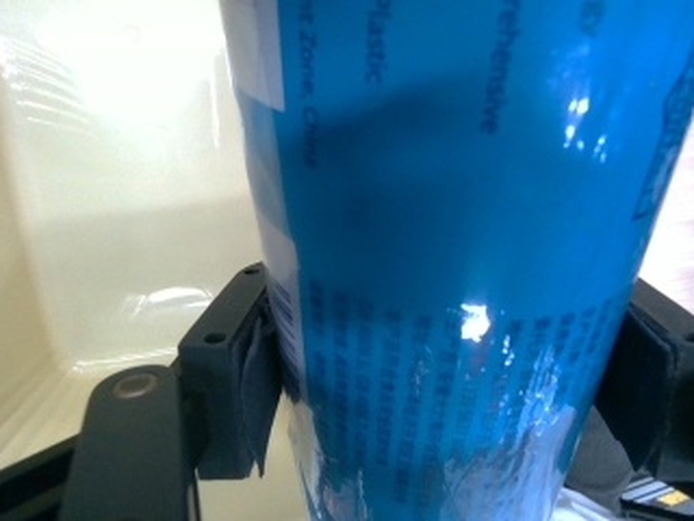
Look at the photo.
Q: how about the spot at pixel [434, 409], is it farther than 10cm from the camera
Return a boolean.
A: false
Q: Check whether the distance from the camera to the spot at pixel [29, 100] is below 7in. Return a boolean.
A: false
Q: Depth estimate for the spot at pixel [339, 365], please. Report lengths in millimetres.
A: approximately 65mm
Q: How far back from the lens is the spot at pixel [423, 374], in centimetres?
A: approximately 6.0cm
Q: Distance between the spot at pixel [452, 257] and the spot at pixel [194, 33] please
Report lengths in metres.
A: approximately 0.266m
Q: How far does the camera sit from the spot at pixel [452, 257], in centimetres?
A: approximately 5.3cm
